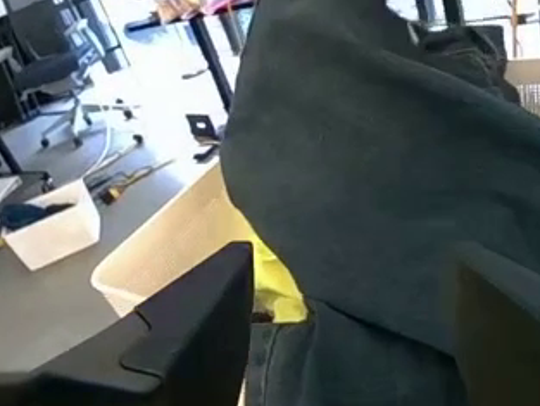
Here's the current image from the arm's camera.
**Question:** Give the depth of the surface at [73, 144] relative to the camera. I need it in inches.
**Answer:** 171.7 inches.

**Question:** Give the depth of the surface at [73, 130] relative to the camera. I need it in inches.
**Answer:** 179.5 inches.

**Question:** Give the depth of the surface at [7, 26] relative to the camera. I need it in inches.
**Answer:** 158.2 inches.

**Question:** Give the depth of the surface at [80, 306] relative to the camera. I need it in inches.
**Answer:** 97.2 inches.

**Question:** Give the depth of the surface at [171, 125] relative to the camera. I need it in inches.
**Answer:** 162.6 inches.

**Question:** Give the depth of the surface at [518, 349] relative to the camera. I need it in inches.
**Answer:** 2.9 inches.

